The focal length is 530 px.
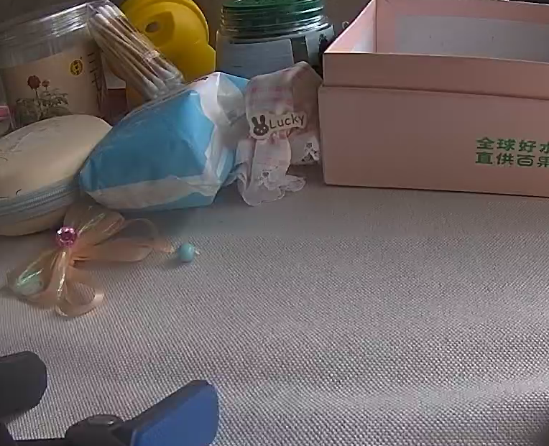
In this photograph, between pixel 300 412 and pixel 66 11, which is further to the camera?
pixel 66 11

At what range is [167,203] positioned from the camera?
233 millimetres

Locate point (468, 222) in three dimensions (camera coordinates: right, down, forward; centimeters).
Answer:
(8.5, -0.1, 22.6)

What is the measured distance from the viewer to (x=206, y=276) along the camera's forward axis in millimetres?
216

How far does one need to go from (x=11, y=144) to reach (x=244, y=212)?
0.143 m

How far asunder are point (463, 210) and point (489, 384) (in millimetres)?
104

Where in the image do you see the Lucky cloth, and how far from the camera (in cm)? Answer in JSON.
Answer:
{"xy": [275, 135], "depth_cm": 25.8}

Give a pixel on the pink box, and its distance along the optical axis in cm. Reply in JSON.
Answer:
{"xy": [520, 135], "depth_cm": 22.4}

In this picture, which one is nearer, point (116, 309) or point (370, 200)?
point (116, 309)

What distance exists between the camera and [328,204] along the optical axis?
0.252m

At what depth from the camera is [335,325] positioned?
0.599 feet

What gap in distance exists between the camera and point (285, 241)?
0.757 feet

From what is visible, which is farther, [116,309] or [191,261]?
[191,261]

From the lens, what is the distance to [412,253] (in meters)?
0.211

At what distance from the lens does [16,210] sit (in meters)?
0.240

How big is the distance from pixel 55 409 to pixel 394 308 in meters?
0.125

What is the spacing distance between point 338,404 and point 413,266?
73mm

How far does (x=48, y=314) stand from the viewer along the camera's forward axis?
0.209 meters

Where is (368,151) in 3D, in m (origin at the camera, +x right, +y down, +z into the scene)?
(0.044, -0.034, 0.251)
